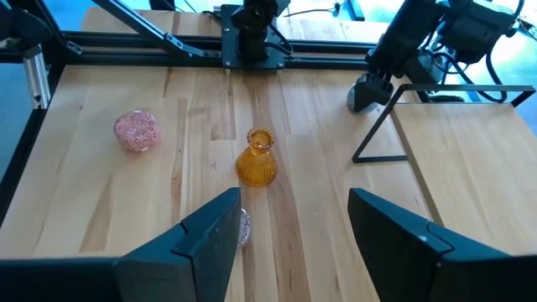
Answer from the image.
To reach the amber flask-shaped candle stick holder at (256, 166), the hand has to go left.
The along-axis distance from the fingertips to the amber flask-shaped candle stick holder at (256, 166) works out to 28.8 cm.
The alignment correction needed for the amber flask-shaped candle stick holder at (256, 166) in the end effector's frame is 3.8 cm to the left and 11.4 cm down.
